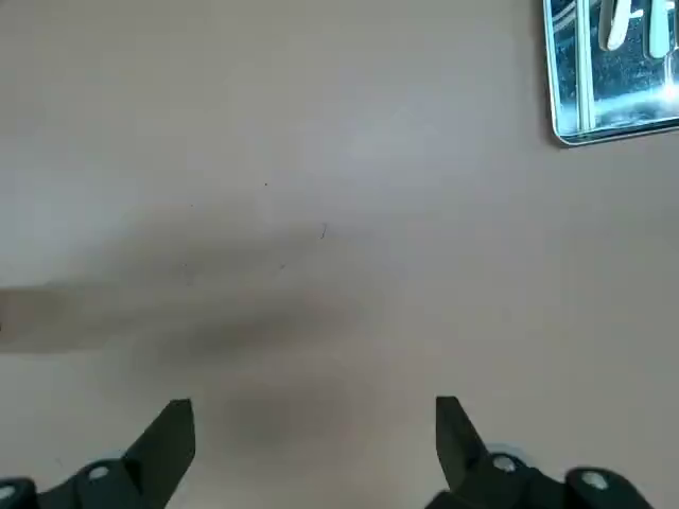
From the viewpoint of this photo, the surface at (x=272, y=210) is 54.5 centimetres away.
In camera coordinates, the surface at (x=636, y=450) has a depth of 59.3 centimetres.
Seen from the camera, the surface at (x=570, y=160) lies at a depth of 53.1 centimetres.
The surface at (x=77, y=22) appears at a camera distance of 51.0 centimetres.
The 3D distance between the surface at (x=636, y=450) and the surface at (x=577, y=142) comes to 45.2 centimetres.
